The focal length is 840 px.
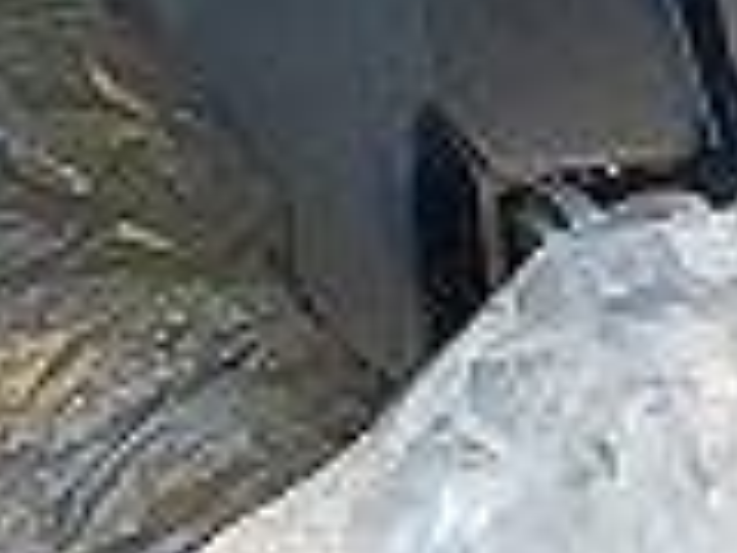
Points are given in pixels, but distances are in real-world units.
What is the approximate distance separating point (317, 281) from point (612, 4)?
0.850ft

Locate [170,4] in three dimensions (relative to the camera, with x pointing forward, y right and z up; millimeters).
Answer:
(419, -99, 136)

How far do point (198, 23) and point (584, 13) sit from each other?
0.762ft

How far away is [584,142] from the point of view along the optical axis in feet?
1.636

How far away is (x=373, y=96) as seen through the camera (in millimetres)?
448

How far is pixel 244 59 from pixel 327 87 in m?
0.045

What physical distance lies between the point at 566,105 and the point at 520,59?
0.127 ft

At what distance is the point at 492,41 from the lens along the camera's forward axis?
483 mm

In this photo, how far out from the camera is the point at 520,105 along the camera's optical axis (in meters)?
0.486

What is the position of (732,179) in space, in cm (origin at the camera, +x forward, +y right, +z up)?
(47.0, 20.6, 5.5)

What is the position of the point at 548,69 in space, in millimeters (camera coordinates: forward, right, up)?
(492, 106, 123)

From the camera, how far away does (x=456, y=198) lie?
0.455m

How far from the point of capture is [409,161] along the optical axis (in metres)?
0.453

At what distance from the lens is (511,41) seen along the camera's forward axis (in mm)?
486

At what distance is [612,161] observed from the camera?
1.606 ft

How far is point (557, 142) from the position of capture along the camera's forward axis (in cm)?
49.2
